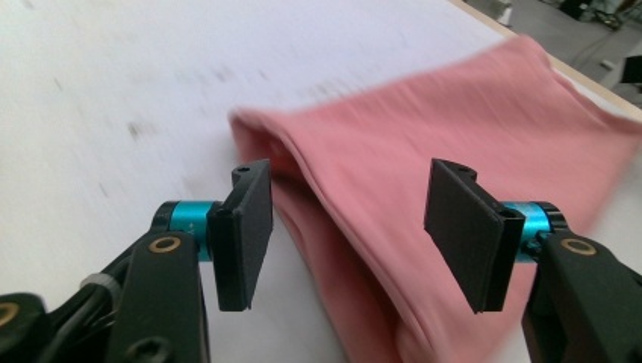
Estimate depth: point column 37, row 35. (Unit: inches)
8.5 inches.

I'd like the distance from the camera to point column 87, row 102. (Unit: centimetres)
18.9 centimetres.

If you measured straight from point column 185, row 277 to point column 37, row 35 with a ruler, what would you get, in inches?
9.9 inches.

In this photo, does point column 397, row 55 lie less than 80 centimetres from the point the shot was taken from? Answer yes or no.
Yes.

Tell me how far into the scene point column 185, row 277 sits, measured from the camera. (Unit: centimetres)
6.1 centimetres.

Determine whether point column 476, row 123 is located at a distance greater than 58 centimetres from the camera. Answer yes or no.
No.

